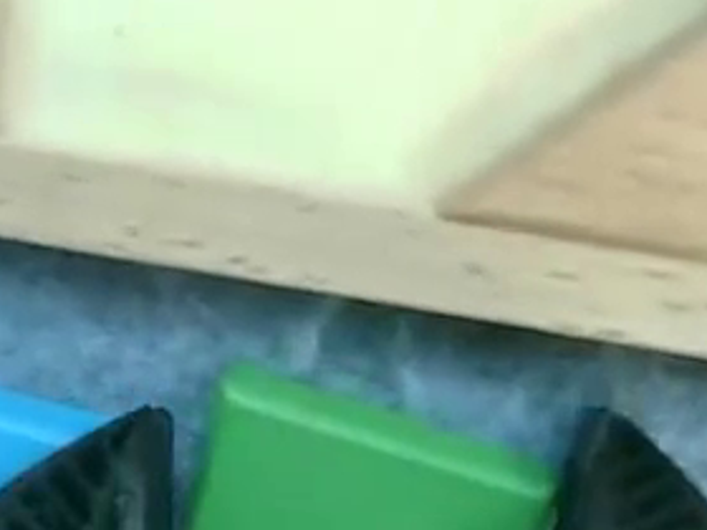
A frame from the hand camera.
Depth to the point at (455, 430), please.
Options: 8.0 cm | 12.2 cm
12.2 cm
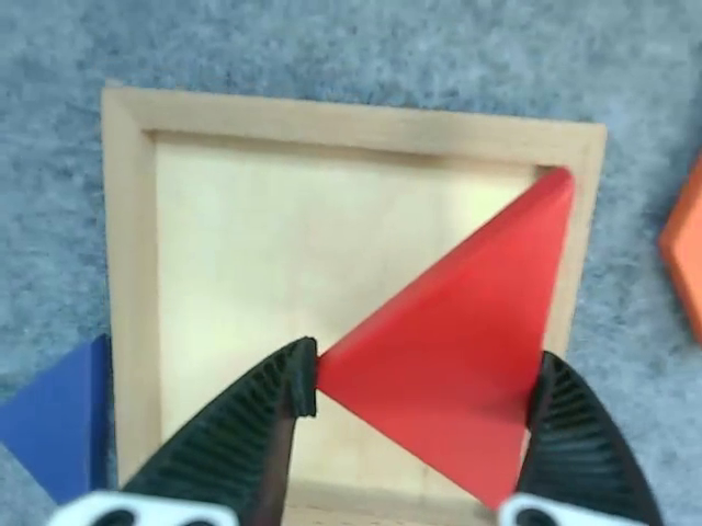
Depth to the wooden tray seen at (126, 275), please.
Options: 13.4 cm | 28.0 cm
13.4 cm
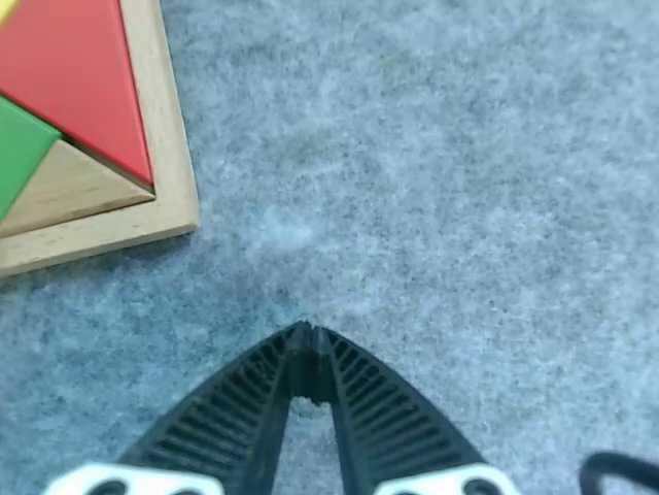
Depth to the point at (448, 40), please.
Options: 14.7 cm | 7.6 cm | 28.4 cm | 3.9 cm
14.7 cm
